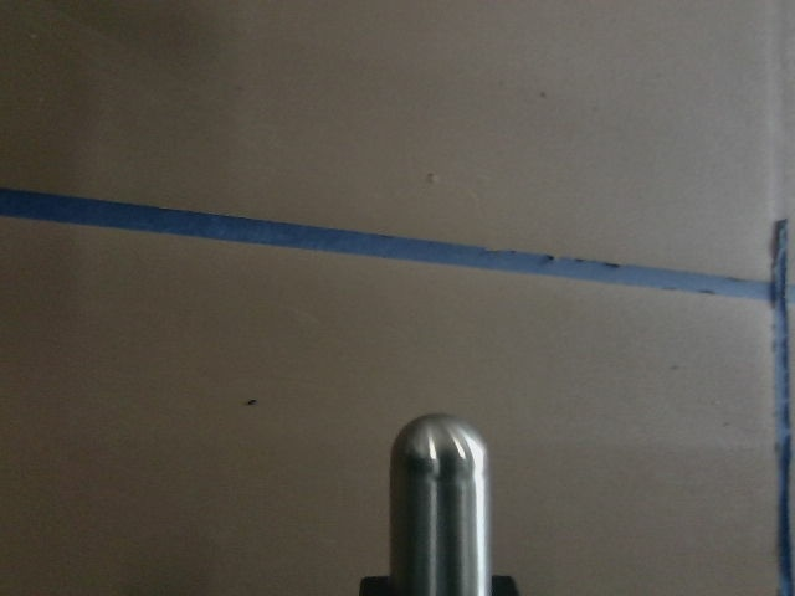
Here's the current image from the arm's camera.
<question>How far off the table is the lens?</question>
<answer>about 9.1 in</answer>
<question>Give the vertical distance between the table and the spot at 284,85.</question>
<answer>about 0.0 in</answer>
